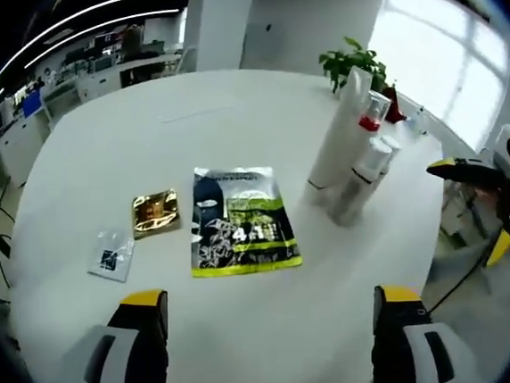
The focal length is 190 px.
Ignore everything else; how wide is the green-and-black sachet at (x=239, y=223)?
A) 6.1 cm B) 16.7 cm C) 8.5 cm D) 11.9 cm
Answer:
D)
Can you tell me which is farther away, the green-and-black sachet at (x=239, y=223) or the green plant?
A) the green plant B) the green-and-black sachet
Answer:
A)
For this image, determine the depth of the small gold sachet at (x=154, y=212).
A) 13.3 cm B) 21.0 cm C) 52.7 cm D) 33.3 cm
Answer:
B)
Determine the distance from the green plant at (x=355, y=61) to the green-and-black sachet at (x=239, y=223).
A) 971.8 cm B) 92.4 cm C) 443.5 cm D) 202.4 cm
Answer:
B)
